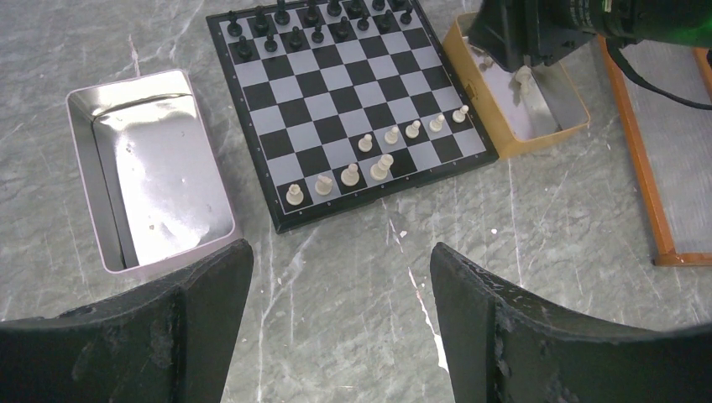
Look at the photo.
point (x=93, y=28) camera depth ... 429 mm
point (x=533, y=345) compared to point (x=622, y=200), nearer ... point (x=533, y=345)
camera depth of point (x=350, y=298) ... 382 mm
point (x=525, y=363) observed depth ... 67 mm
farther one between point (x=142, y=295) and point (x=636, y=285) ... point (x=636, y=285)
